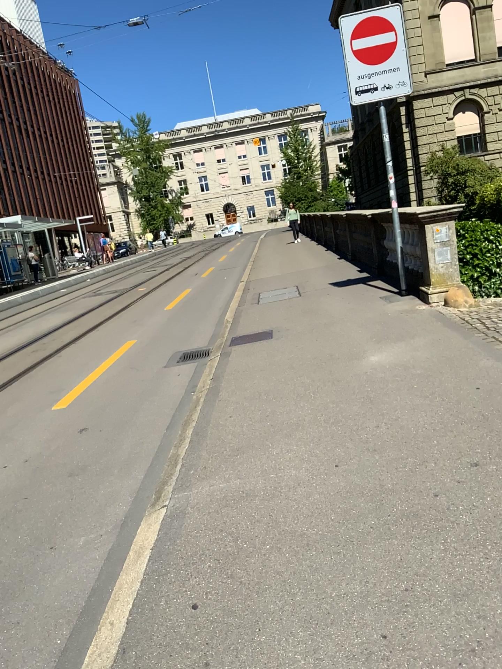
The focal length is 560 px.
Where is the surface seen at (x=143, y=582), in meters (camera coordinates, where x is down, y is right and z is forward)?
(1.05, -0.46, 2.36)

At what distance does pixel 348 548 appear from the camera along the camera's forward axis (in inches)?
90.4

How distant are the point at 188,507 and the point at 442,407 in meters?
1.67

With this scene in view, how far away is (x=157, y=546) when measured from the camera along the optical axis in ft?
8.55

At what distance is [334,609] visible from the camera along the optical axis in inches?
77.8

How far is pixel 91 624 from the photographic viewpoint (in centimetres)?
226

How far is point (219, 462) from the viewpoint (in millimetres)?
3324

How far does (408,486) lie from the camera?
2.66m

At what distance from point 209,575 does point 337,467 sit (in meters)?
0.97

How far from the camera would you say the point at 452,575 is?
6.64ft

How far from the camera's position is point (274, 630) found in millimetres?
1938

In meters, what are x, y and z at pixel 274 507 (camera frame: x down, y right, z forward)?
(0.85, 0.11, 2.74)

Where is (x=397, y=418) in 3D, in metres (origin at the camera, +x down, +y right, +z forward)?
(0.53, 0.89, 3.44)

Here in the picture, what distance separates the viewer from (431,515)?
2.40m

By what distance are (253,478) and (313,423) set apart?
2.28 feet
